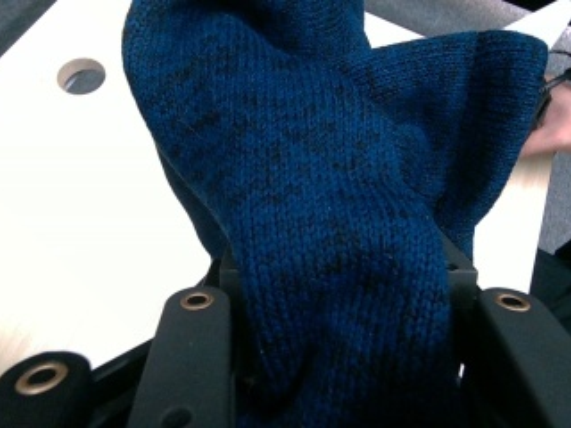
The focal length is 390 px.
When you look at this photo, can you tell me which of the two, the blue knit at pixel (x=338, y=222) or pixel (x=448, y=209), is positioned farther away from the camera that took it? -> pixel (x=448, y=209)
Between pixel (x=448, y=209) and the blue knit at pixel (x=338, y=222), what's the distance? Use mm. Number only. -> 58
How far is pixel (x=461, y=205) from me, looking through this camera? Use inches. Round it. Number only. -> 4
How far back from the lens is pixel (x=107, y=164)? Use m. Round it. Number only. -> 0.38
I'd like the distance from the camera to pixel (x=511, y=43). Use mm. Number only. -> 91
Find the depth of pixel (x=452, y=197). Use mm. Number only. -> 113
